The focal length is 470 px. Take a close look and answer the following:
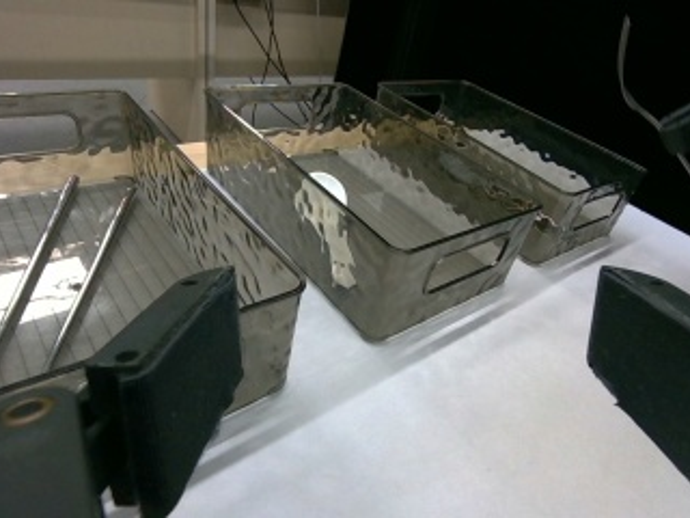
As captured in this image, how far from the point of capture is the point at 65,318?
0.28 metres

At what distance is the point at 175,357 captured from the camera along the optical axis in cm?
7.3

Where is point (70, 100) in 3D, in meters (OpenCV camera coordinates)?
(-0.200, -0.116, 0.354)

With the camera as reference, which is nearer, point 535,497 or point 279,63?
point 535,497

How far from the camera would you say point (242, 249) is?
0.27m

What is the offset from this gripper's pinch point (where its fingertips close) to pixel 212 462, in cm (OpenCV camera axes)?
(-8.1, 9.0, 11.5)

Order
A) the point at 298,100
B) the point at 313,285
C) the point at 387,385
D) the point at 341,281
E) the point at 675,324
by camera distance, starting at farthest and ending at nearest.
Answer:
1. the point at 298,100
2. the point at 313,285
3. the point at 341,281
4. the point at 387,385
5. the point at 675,324

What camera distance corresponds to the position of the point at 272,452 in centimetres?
23.6

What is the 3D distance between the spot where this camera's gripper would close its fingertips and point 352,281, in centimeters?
18.8

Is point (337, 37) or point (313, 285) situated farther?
point (337, 37)

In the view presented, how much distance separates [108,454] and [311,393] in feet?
0.68

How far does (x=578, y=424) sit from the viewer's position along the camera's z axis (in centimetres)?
27.7

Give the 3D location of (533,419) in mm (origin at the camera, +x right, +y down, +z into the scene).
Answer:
(114, 97, 275)

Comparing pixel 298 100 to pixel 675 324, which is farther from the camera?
pixel 298 100

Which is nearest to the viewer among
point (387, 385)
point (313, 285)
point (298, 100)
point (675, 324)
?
point (675, 324)

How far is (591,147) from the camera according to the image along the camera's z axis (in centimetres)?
48.1

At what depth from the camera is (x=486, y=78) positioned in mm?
1136

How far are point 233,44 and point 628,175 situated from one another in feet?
5.00

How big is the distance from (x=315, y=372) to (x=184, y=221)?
0.473ft

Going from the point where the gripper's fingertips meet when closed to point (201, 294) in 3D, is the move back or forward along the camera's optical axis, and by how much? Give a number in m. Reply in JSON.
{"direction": "back", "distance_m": 0.025}

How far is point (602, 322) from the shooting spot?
0.291 feet

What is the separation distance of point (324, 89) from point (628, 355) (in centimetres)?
44.9

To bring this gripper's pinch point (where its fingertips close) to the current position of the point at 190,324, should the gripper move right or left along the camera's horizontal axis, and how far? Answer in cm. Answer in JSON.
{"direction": "left", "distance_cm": 4.3}

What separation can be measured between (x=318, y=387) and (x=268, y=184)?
161mm

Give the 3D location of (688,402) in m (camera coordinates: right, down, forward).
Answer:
(0.054, 0.023, 0.069)

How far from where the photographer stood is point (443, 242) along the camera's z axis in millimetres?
276

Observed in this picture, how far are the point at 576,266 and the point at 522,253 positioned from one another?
0.189 feet
